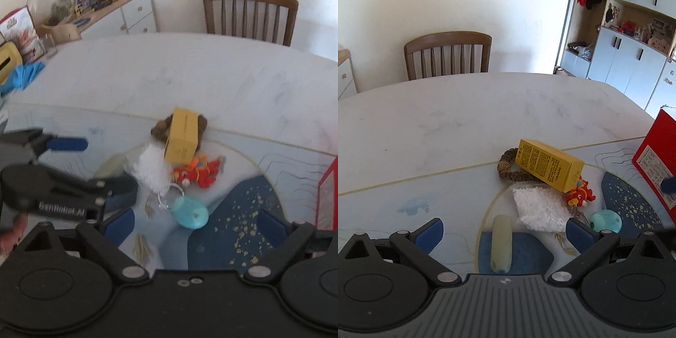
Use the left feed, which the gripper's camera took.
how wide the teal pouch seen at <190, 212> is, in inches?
1.6 inches
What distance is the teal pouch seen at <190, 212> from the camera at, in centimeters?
20.7 centimeters
